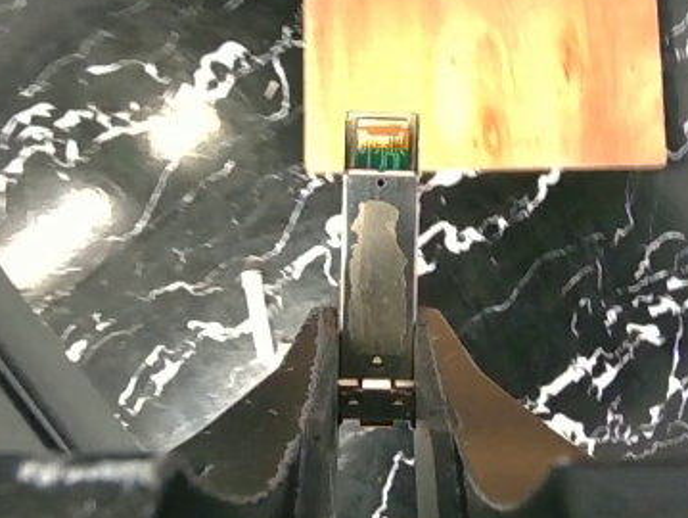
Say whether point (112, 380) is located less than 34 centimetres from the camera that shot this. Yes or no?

no

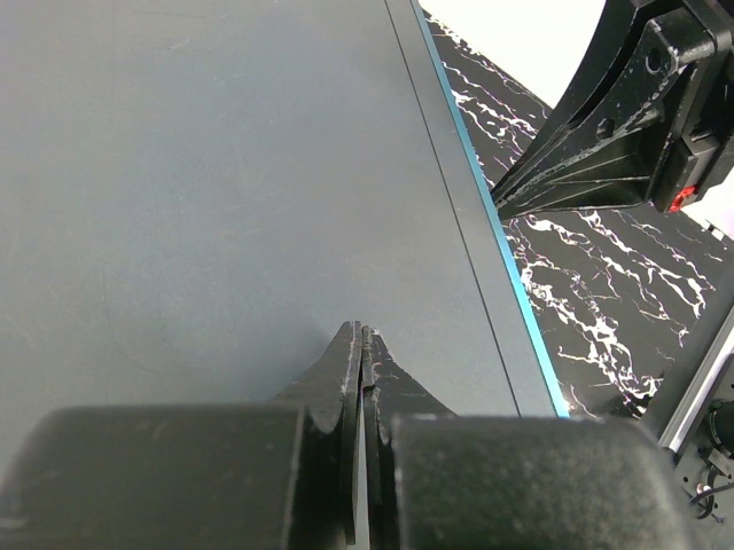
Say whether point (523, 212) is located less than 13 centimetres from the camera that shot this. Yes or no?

no

